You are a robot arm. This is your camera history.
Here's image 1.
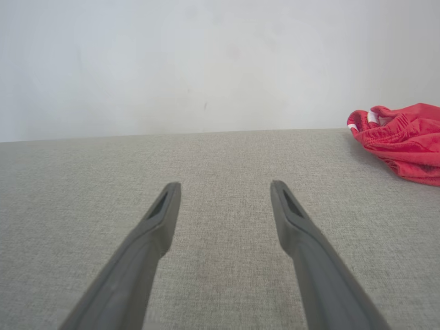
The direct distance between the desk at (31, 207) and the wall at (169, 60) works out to thirty-nine centimetres.
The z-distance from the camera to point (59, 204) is twenty-three centimetres.
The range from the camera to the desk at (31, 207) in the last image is twenty-three centimetres.
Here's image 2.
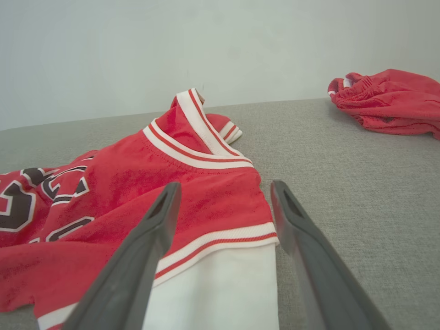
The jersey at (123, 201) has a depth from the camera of eighteen centimetres.
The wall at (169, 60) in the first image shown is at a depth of fifty centimetres.
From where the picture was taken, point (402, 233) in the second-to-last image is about sixteen centimetres away.
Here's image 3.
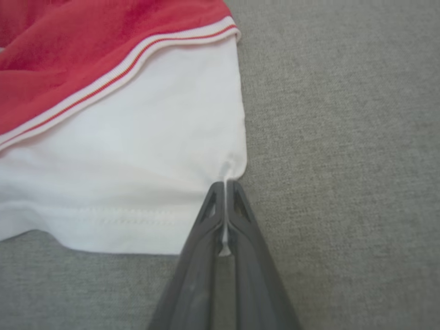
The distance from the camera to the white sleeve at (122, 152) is twelve centimetres.
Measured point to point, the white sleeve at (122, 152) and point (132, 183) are two centimetres apart.
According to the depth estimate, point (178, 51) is thirteen centimetres from the camera.
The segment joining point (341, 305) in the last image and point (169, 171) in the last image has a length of nine centimetres.
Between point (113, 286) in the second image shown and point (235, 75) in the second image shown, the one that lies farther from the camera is point (235, 75) in the second image shown.
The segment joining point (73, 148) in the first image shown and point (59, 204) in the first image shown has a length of fifteen centimetres.
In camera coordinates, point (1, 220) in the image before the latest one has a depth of eighteen centimetres.
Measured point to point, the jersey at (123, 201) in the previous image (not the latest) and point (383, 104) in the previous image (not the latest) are thirty-one centimetres apart.
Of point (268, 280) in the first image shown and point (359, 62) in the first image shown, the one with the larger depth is point (359, 62) in the first image shown.
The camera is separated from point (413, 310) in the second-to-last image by eleven centimetres.
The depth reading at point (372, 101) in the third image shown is ten centimetres.
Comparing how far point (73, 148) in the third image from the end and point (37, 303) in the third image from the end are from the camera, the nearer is point (37, 303) in the third image from the end.
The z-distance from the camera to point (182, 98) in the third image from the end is fifty-three centimetres.
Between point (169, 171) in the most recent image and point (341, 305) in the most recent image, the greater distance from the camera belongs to point (169, 171) in the most recent image.
